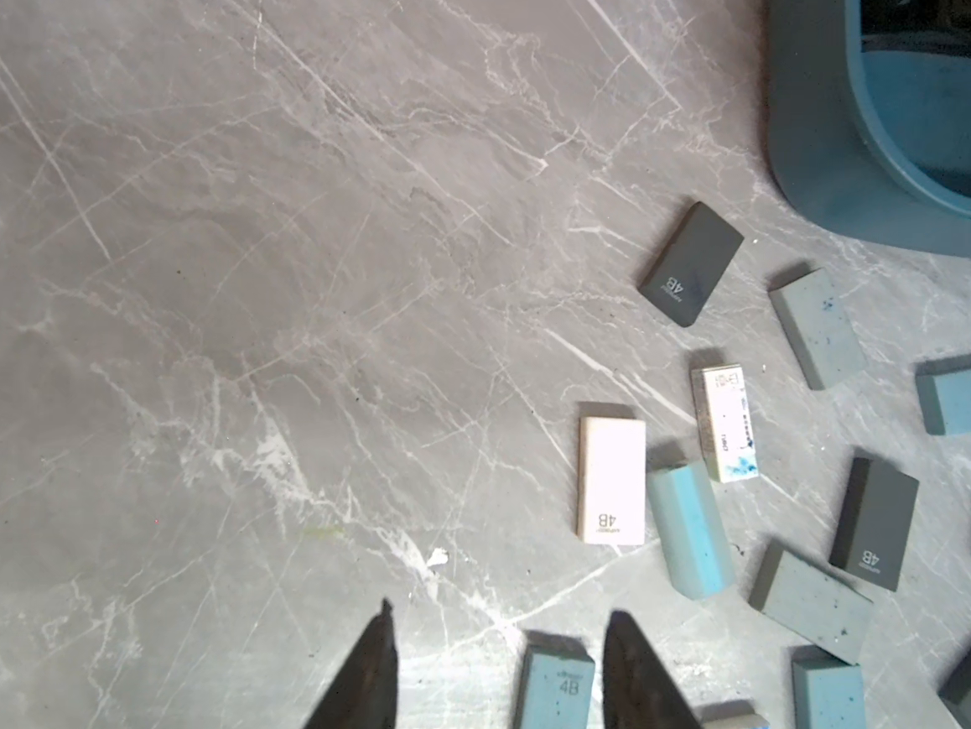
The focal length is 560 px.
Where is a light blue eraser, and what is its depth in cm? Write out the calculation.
Position in the image: (682, 486)
Edge pixels: (660, 540), (721, 522)
Apparent size = √((721 - 660)² + (540 - 522)²) = 64 px
True size ≈ 2.4 cm
Distance = focal length × true size / apparent size = 560 × 2.4 / 64 = 21.0 cm
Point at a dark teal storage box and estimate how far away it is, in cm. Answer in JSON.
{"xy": [961, 157], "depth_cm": 27.1}
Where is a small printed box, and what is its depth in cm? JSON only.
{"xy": [715, 384], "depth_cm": 22.4}
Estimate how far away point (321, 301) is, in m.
0.21
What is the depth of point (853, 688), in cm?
21.9
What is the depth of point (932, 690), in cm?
23.5
